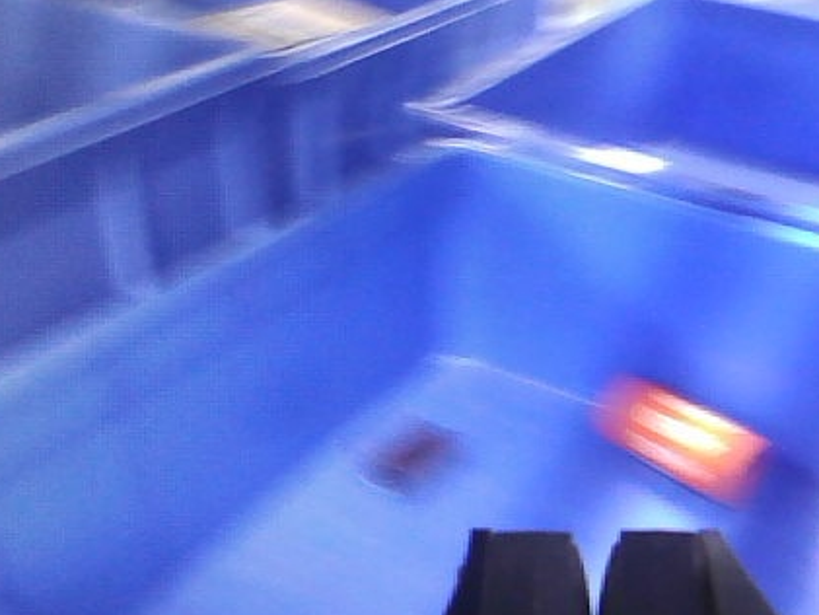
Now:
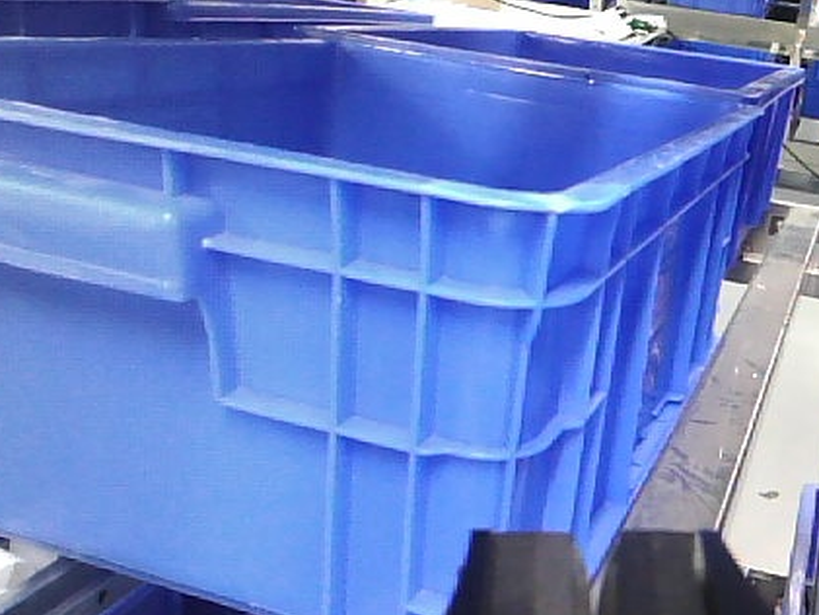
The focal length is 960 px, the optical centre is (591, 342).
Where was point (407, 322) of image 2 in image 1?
out of view
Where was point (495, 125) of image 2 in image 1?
[632, 265]
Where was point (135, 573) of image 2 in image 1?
out of view
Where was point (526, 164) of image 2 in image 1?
[664, 310]
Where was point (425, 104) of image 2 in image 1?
[554, 229]
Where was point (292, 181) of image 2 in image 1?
out of view
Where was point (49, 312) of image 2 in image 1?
out of view
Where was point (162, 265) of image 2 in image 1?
out of view
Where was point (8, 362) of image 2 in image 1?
out of view
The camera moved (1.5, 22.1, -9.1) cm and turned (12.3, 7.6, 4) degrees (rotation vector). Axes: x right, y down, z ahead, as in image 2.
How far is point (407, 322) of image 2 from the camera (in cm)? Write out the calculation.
Match in image 1: out of view, so can't triangulate
Estimated depth ≈ 25.6 cm
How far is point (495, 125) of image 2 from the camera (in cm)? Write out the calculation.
Match in image 1: (632, 265)
Lens distortion: small
Without the rotation = (632, 265) rotated by (-12.3, -7.6, -4) degrees = (506, 474)
Disparity in y = 474 − 125 = 349 px
Pixels from centre = 474 − 342 = 132 px
Depth = (focal length × move down − pixels from centre × move ahead) / disparity = (960 × 22.1 − 132 × (-9.1)) / 349 = (21216 − (-1201.2)) / 349 = 22417.2 / 349 = 64.2 cm
